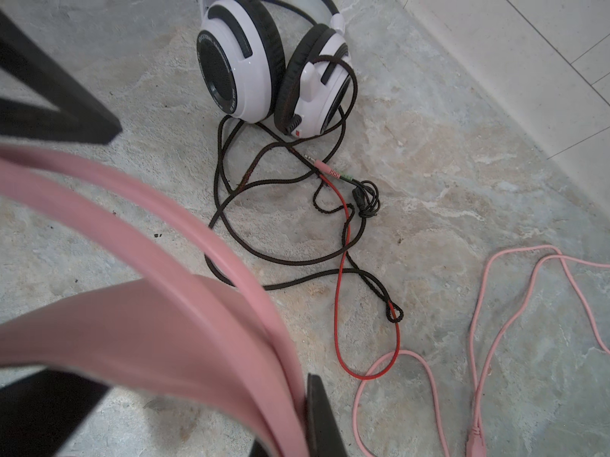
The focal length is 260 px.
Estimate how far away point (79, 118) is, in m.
0.092
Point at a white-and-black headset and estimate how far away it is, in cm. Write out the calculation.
Pixel: (253, 86)
Opposite edges: (200, 68), (344, 68)
Size in the image = 344 - 200 = 144 px
Real size ~ 14.3 cm
Distance = focal length * real size / size in the image = 260 * 14.3 / 144 = 25.8 cm
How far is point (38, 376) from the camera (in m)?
0.047
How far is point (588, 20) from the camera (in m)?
0.312
